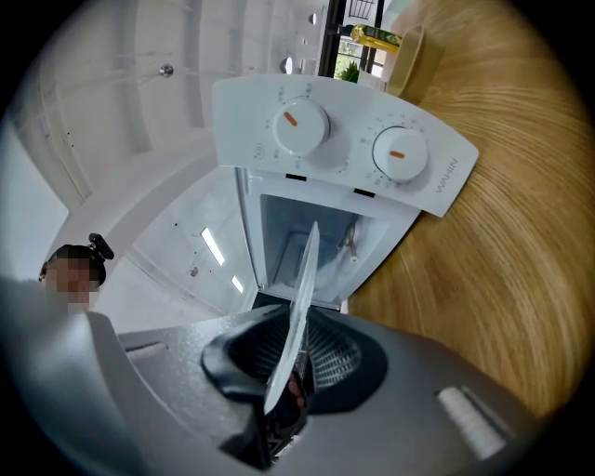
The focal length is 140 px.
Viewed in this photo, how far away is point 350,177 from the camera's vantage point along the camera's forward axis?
10.8 centimetres

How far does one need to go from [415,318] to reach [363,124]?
21.0cm

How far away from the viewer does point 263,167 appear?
11.6cm

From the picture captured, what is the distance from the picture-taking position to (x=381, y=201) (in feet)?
0.472

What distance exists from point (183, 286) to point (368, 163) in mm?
3930

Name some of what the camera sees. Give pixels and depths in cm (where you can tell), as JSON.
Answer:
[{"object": "control panel", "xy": [344, 140], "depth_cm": 9.0}, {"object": "plate", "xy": [306, 274]}]

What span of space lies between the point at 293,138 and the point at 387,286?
24.7 centimetres

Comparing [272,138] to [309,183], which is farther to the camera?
[309,183]

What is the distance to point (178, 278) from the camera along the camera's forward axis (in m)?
2.473

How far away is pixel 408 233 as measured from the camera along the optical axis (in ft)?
0.588

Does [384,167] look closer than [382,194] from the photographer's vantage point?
Yes

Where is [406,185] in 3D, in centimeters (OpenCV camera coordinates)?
(9.4, -4.5, 10.1)

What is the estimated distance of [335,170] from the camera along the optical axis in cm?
10.7

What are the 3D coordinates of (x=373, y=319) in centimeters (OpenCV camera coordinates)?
(13.4, 14.9, 21.6)

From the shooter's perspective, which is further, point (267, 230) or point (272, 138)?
point (267, 230)

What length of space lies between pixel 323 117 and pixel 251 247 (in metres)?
0.225

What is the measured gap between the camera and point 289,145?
0.090 meters

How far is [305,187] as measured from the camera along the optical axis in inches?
6.06
